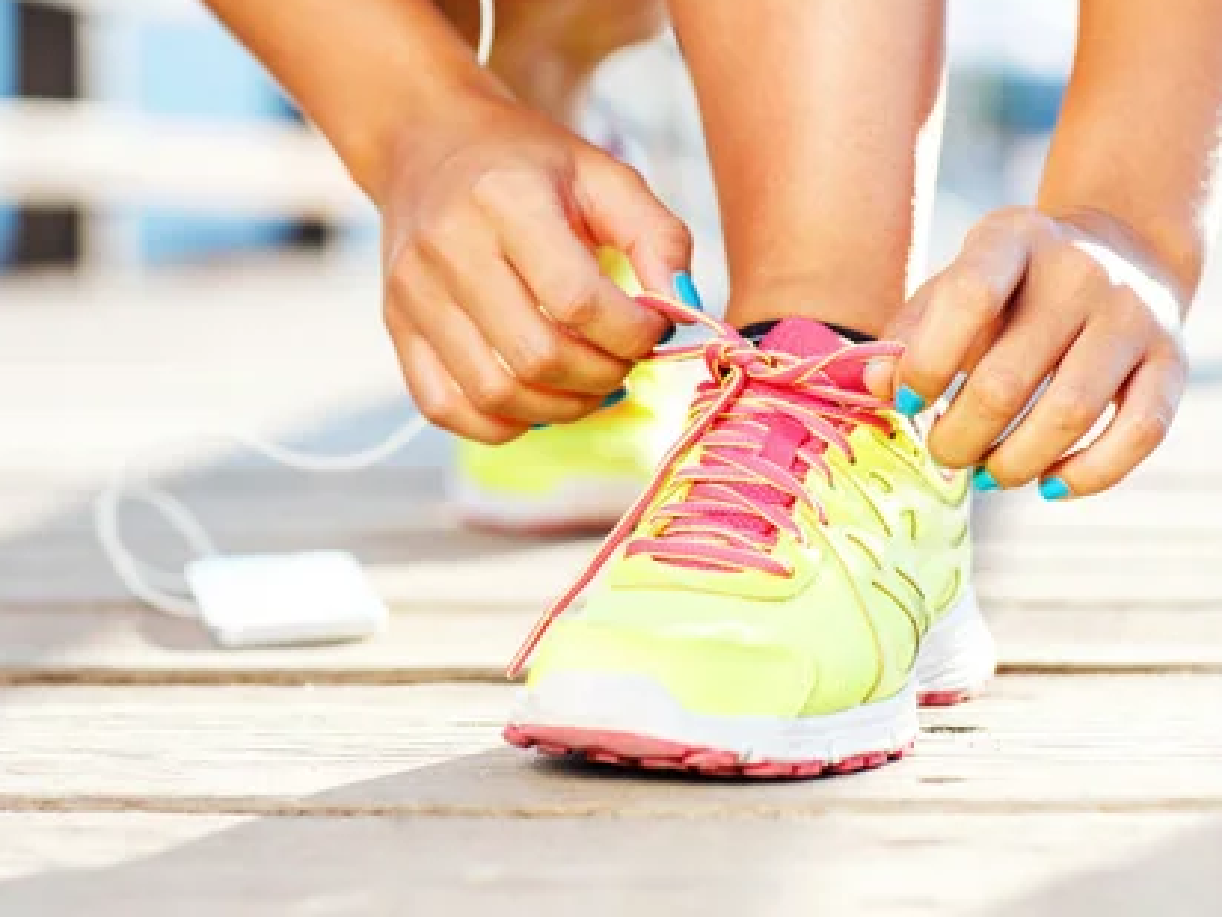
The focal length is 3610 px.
[request] In this picture, how far from the camera is the pink shoelace at <740, 452> in centimetres? Digits only.
[reply] 92.9
[request] Estimate how far from the lens the shoe sole at <754, 740> is. Measure in centimetres. Digits only.
[reply] 87.4
[request] The shoe tongue at <784, 422> — depth in centimetres? Digits only.
[reply] 93.0
[request] Estimate the real-world distance between the pink shoelace at <740, 452> and the shoe tongue at <784, 422>. Measure in centimetres. Digits only.
[reply] 1.4
[request] How far off is the yellow running shoe at <769, 583> from whoever took this picture in centimetres? Digits only.
[reply] 89.9
[request] distance from camera to pixel <476, 185> in centimetres? Digits only.
[reply] 94.9
[request] the depth at pixel <630, 600> in centimetres? Digits only.
[reply] 89.8
